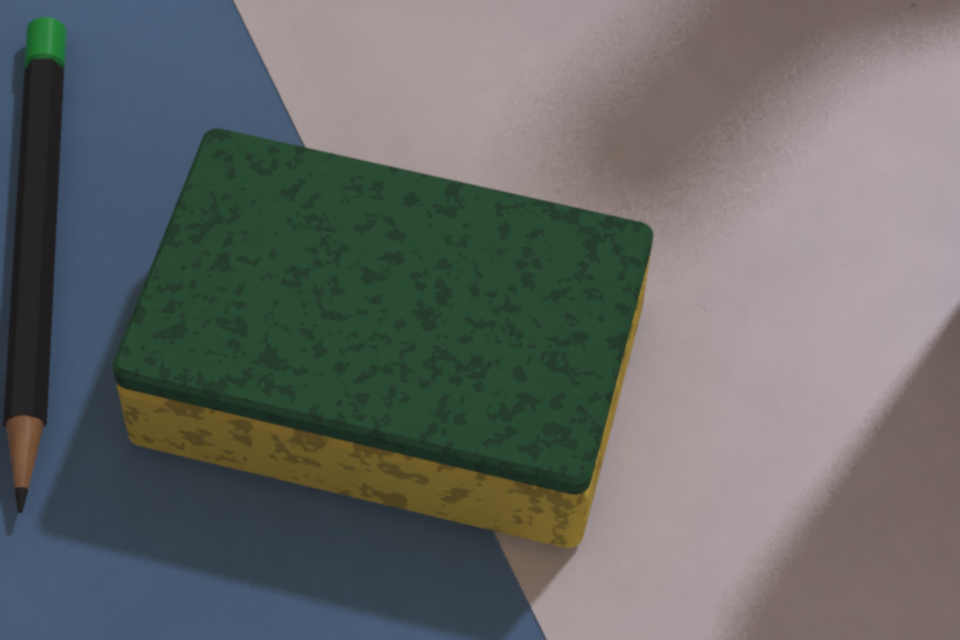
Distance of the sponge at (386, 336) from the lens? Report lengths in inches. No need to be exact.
16 inches
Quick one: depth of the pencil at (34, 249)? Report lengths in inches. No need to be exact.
17 inches
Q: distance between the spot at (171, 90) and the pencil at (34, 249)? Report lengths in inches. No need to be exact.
2 inches
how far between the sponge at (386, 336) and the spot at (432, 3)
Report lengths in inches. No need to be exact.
4 inches
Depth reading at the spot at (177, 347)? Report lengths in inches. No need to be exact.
16 inches
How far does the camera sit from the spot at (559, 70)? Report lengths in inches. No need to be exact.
19 inches
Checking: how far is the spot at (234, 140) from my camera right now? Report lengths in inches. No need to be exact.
17 inches
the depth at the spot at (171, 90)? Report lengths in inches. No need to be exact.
19 inches
